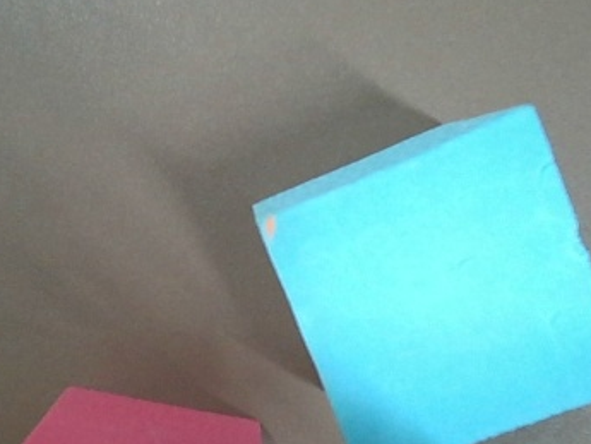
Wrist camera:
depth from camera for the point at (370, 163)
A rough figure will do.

163 mm

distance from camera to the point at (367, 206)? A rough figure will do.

138 mm

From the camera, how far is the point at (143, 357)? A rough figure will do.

194 mm

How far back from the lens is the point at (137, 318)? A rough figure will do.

193 mm

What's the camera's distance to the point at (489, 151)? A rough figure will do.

138 mm

